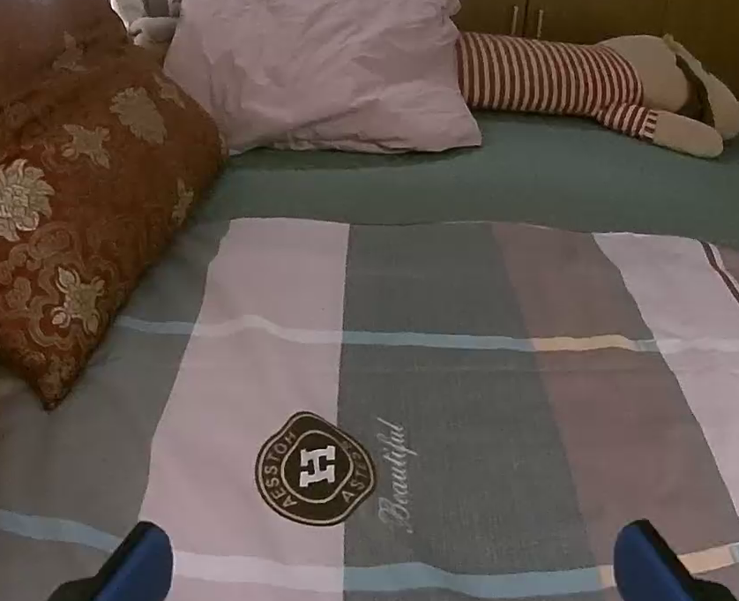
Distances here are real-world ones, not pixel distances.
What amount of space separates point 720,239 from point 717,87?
0.564 meters

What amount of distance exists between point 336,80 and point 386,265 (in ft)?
1.231

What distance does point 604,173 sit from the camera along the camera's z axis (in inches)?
29.62

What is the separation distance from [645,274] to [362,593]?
1.449 ft

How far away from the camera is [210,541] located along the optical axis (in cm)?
28.4

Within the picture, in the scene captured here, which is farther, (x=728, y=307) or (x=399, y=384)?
(x=728, y=307)

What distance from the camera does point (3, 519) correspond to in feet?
0.917

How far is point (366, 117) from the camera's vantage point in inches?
29.14

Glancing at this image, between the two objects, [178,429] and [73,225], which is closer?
[178,429]

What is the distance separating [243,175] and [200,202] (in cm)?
8.7

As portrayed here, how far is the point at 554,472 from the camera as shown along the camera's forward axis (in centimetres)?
32.7

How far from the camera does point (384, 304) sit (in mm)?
469

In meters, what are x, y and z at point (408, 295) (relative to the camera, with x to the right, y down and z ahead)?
(0.035, -0.005, 0.481)

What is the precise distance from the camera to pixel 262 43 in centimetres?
75.8

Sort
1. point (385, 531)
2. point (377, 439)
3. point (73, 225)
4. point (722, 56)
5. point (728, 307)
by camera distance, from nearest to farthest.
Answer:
point (385, 531), point (377, 439), point (73, 225), point (728, 307), point (722, 56)

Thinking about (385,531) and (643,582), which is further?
(385,531)

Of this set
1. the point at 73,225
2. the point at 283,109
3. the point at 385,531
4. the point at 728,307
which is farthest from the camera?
the point at 283,109

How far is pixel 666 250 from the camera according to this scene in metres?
0.569

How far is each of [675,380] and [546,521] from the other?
19.2 centimetres

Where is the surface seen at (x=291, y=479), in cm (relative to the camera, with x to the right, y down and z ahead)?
(-4.9, 11.0, 32.2)

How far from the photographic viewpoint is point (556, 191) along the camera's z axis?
0.686 metres

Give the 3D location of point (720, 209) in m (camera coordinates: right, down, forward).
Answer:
(0.528, -0.157, 0.697)

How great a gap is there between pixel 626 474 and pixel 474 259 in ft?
0.882
